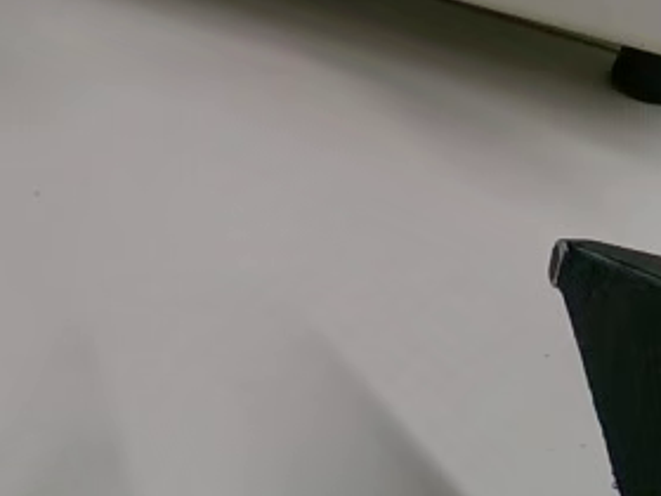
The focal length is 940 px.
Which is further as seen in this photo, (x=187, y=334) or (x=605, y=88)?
(x=605, y=88)

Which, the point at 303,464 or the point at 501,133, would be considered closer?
the point at 303,464

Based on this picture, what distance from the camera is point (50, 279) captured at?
0.505 ft

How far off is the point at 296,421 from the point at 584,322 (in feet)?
0.170

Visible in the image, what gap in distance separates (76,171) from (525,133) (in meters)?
0.106

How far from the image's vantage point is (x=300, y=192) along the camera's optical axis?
191 mm

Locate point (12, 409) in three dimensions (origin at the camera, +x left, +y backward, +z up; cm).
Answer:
(4.6, -13.1, -2.3)

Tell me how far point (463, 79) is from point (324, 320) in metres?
0.105

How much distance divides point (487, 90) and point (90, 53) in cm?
9.8

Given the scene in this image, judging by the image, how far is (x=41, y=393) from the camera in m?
0.135

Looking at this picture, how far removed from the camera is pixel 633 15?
0.681 feet

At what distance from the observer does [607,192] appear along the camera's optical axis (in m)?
0.213

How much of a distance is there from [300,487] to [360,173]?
0.285 ft

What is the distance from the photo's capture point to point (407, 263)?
0.580ft

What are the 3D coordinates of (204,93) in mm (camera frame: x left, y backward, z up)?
(30, -218, 36)

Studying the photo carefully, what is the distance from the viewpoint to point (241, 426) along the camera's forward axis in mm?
137

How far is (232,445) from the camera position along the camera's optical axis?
0.134 m

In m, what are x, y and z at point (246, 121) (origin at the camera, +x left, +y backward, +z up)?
(0.019, -0.211, 0.029)

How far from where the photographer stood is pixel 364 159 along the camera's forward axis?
207 mm
